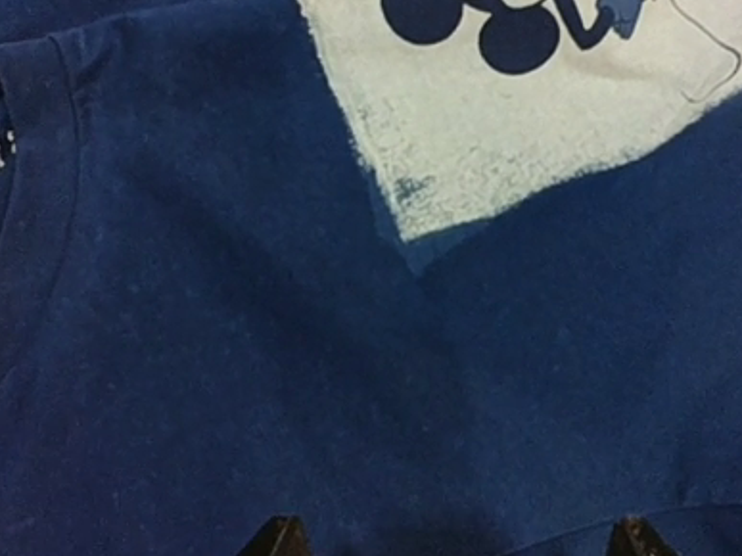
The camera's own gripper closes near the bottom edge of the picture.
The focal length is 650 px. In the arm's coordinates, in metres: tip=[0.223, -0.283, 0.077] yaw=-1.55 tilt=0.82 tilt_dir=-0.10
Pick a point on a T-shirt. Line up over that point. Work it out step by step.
T-shirt: pixel (487, 231)
Where the gripper would land: (421, 518)
Gap right in the image ≈ 0.018 m
Gap up in the image ≈ 0.082 m
Image right, in the arm's axes = (cos(yaw), sin(yaw)) = (cos(-1.55), sin(-1.55)) = (0.021, -1.000)
Image up, in the arm's axes = (-sin(yaw), cos(yaw)) = (1.000, 0.021)
Move = gap right · image right + gap up · image up = 0.018 · (0.021, -1.000) + 0.082 · (1.000, 0.021) = (0.082, -0.016) m
Goal = tip + move = (0.223, -0.283) + (0.082, -0.016) = (0.305, -0.299) m
Length of the move = √(0.082² + (-0.016)²) = 0.084 m
Lined up to begin with (within 0.02 m)? 0.084 ≥ 0.02, so no
